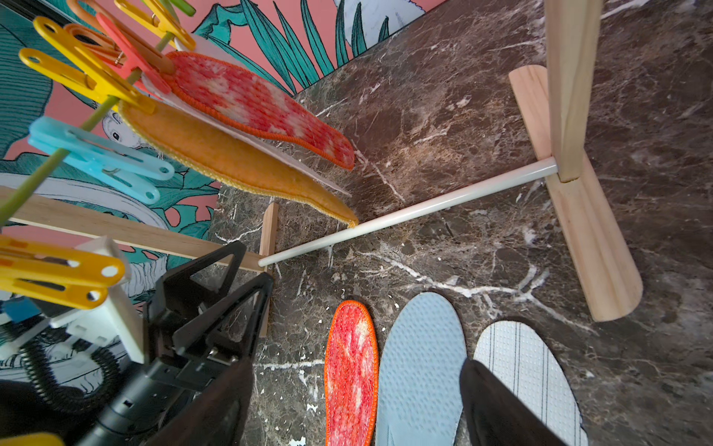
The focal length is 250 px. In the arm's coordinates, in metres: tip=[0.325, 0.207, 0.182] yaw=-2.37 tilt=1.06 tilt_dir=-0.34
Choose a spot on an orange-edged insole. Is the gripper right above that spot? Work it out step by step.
Orange-edged insole: pixel (352, 349)
Spot straight below the gripper: (476, 362)
Gap right in the picture: about -0.130 m
Gap up in the picture: about 0.010 m
Picture right, in the arm's axes = (cos(yaw), sin(yaw)) = (cos(-2.37), sin(-2.37)) = (-0.717, -0.697)
Picture up, in the arm's axes = (-sin(yaw), cos(yaw)) = (0.697, -0.717)
Move = gap right * picture right + gap up * picture up = -0.130 * (-0.717, -0.697) + 0.010 * (0.697, -0.717) = (0.100, 0.083) m
New position = tip + move = (0.325, 0.207) + (0.100, 0.083) = (0.425, 0.290) m
Distance to move = sqrt(0.100^2 + 0.083^2) = 0.130 m
Lined up (within 0.02 m)? 0.130 >= 0.02, so no
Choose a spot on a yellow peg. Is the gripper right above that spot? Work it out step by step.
Yellow peg: pixel (162, 23)
Spot straight below the gripper: (476, 362)
Gap right in the picture: about -0.133 m
Gap up in the picture: about 0.233 m
Picture right, in the arm's axes = (cos(yaw), sin(yaw)) = (cos(-2.37), sin(-2.37)) = (-0.717, -0.697)
Picture up, in the arm's axes = (-sin(yaw), cos(yaw)) = (0.697, -0.717)
Move = gap right * picture right + gap up * picture up = -0.133 * (-0.717, -0.697) + 0.233 * (0.697, -0.717) = (0.258, -0.074) m
New position = tip + move = (0.325, 0.207) + (0.258, -0.074) = (0.583, 0.133) m
Distance to move = sqrt(0.258^2 + (-0.074)^2) = 0.268 m
Lined up (within 0.02 m)? 0.268 >= 0.02, so no
